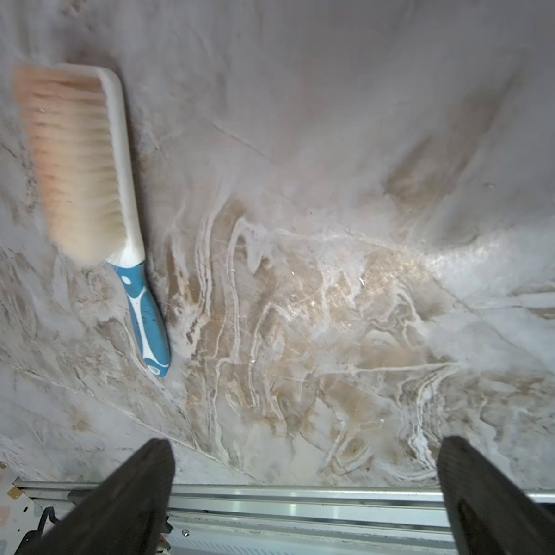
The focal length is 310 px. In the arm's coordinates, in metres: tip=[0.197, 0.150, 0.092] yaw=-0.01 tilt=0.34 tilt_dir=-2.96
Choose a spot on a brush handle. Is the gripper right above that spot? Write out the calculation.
Brush handle: at (148, 324)
Where the gripper would land: (361, 300)
Offset right in the picture ~ -0.138 m
Offset up in the picture ~ -0.040 m
Picture right, in the arm's axes = (cos(yaw), sin(yaw)) = (cos(-0.01), sin(-0.01)) = (1.000, -0.010)
Picture up, in the arm's axes = (-sin(yaw), cos(yaw)) = (0.010, 1.000)
Move = offset right * picture right + offset up * picture up = -0.138 * (1.000, -0.010) + (-0.040) * (0.010, 1.000) = (-0.138, -0.039) m
New position = tip + move = (0.197, 0.150) + (-0.138, -0.039) = (0.059, 0.111) m
Length of the move = sqrt((-0.138)**2 + (-0.039)**2) = 0.143 m
Lined up (within 0.02 m)? 0.143 >= 0.02, so no
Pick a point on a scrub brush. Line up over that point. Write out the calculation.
Scrub brush: at (68, 97)
Where the gripper would land: (361, 300)
Offset right in the picture ~ -0.126 m
Offset up in the picture ~ 0.087 m
Picture right, in the arm's axes = (cos(yaw), sin(yaw)) = (cos(-0.01), sin(-0.01)) = (1.000, -0.010)
Picture up, in the arm's axes = (-sin(yaw), cos(yaw)) = (0.010, 1.000)
Move = offset right * picture right + offset up * picture up = -0.126 * (1.000, -0.010) + 0.087 * (0.010, 1.000) = (-0.125, 0.088) m
New position = tip + move = (0.197, 0.150) + (-0.125, 0.088) = (0.072, 0.238) m
Length of the move = sqrt((-0.125)**2 + 0.088**2) = 0.153 m
Lined up to begin with (within 0.02 m)? 0.153 >= 0.02, so no
